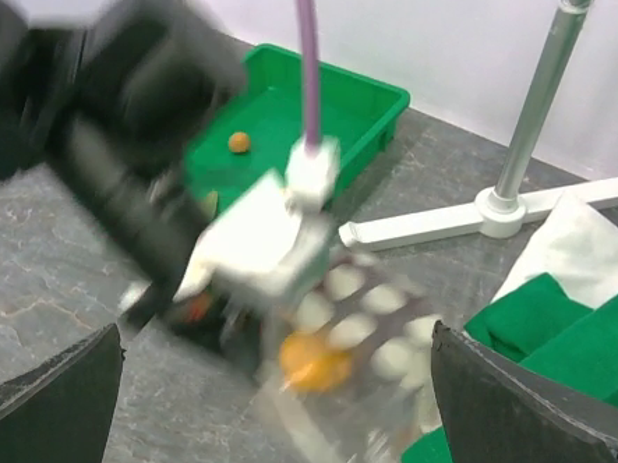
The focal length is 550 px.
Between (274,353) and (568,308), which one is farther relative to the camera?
(568,308)

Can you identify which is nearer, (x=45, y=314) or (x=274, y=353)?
(x=274, y=353)

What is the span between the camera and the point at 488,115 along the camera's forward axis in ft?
2.441

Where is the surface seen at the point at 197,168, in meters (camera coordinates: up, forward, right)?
(0.083, 0.715, -0.147)

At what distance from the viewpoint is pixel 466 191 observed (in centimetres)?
68.2

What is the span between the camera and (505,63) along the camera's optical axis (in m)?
0.688

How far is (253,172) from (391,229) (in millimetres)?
202

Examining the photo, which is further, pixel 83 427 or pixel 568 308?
pixel 568 308

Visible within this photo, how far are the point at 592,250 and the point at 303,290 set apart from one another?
45.8cm

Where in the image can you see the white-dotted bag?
[375, 391]

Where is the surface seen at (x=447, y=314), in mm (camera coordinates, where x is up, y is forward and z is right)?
(-86, 564, 142)

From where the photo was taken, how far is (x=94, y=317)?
0.568 meters

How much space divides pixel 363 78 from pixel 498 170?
0.694ft

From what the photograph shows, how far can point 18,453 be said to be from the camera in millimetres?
86

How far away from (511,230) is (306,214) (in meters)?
0.445

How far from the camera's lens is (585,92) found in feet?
2.141

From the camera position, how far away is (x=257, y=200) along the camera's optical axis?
245 millimetres

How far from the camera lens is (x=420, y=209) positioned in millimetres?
664
